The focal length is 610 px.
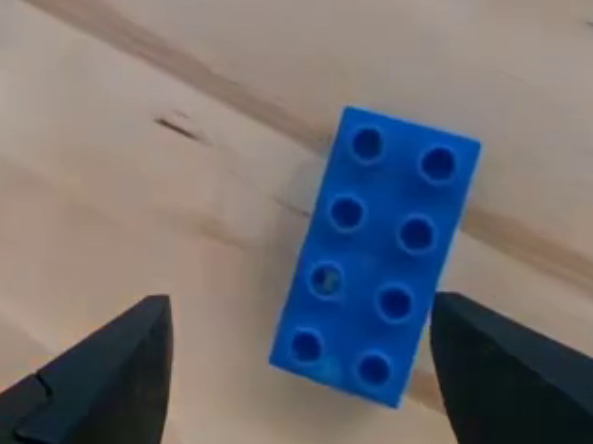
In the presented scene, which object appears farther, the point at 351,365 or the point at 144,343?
the point at 351,365

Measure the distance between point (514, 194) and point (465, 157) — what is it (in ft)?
0.092

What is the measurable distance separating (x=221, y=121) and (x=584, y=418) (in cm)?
12.3

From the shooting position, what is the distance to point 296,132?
0.164 m

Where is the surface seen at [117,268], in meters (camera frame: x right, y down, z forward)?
(-0.052, 0.013, 0.173)

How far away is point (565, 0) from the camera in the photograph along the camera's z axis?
15.3 cm

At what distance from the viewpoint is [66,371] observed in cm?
7.4

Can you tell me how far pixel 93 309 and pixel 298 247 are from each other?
63 mm

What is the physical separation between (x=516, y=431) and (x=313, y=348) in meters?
0.066

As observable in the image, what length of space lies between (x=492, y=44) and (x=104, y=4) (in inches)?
4.23

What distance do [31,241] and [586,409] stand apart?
0.157 m

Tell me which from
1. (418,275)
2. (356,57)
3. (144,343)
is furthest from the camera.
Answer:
(356,57)

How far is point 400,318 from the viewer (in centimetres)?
13.7

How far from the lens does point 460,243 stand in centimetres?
15.8

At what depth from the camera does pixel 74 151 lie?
175mm

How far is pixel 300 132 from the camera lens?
0.164 m

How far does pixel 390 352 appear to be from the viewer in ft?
0.455

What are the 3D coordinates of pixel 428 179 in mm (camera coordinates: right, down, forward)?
(28, -9, 135)

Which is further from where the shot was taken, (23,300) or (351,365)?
(23,300)

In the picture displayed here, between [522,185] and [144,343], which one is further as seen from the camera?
[522,185]

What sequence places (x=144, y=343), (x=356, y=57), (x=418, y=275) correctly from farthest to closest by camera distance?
(x=356, y=57) > (x=418, y=275) > (x=144, y=343)

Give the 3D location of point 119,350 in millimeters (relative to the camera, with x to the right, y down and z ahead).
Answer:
(-24, 17, 80)

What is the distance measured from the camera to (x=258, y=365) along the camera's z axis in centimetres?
16.7
